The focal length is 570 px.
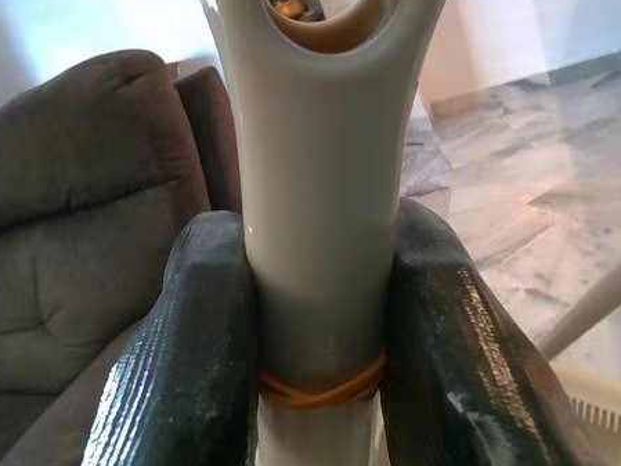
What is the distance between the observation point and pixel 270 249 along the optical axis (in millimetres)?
73

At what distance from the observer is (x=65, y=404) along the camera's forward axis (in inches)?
28.63

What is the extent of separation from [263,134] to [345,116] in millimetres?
11

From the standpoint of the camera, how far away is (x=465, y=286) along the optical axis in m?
0.070

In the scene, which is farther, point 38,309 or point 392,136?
point 38,309

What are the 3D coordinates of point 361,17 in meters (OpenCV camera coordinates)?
(0.006, -0.025, 0.064)

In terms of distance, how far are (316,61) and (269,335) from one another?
0.038 meters

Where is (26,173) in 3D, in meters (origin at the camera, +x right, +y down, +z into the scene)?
(-0.445, -0.093, 0.850)

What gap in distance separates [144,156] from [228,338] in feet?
2.642

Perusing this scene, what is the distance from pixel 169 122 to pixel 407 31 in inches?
32.46

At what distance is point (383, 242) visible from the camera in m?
0.074

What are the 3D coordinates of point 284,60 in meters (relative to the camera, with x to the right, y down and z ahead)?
(-0.003, -0.019, 0.060)

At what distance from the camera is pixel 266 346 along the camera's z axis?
80mm

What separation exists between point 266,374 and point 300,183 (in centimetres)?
3.1

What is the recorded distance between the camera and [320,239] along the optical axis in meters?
0.069

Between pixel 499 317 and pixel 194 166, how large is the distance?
0.832 m

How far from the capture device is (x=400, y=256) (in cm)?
7.8

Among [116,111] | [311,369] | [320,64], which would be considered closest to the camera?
[320,64]

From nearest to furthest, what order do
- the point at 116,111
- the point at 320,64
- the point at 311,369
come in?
the point at 320,64, the point at 311,369, the point at 116,111

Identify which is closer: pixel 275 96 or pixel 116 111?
pixel 275 96

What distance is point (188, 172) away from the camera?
0.855 metres

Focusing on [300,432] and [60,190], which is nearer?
[300,432]

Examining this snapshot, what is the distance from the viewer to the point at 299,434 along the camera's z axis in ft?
0.287
